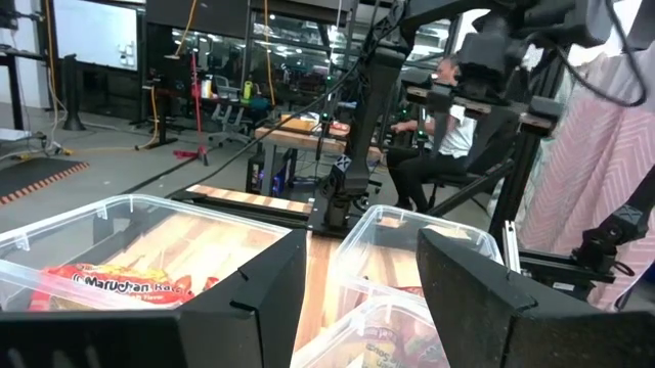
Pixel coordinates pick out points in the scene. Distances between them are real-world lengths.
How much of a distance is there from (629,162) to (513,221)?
7.510 feet

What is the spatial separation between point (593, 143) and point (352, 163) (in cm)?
299.4

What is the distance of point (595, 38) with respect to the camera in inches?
13.04

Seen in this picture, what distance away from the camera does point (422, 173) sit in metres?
2.620

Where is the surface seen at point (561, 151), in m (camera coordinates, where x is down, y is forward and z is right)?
(-0.339, 3.158, 2.223)

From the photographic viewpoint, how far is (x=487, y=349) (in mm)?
67

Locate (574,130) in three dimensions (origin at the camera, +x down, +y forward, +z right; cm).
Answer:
(-52.5, 303.1, 225.9)

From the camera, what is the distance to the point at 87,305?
247 mm

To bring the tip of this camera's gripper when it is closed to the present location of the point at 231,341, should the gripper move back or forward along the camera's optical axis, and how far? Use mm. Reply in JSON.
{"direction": "back", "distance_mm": 62}

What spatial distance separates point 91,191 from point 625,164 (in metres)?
4.087

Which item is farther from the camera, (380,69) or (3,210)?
(3,210)

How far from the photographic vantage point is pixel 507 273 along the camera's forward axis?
7.3cm

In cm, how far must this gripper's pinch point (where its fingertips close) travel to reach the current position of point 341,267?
25.4

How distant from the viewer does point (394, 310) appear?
0.305 meters

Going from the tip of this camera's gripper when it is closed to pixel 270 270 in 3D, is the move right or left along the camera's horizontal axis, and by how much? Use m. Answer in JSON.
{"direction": "left", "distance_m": 0.024}

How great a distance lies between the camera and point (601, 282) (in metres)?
0.779

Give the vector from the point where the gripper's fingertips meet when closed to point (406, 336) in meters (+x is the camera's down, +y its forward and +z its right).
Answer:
(0.120, 0.195, 0.060)

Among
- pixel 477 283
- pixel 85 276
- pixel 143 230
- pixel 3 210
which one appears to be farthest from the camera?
pixel 3 210

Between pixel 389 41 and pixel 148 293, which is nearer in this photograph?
pixel 148 293

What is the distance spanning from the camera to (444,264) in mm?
84

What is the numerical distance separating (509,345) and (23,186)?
3555 millimetres

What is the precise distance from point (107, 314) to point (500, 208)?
2.739 feet

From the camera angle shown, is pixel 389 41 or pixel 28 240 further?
pixel 389 41

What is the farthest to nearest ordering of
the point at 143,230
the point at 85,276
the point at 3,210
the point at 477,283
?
the point at 3,210, the point at 143,230, the point at 85,276, the point at 477,283

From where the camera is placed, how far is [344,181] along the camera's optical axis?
2.215 ft

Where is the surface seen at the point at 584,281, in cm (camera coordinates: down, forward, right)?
(22.5, 77.8, 60.4)

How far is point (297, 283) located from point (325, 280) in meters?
0.522
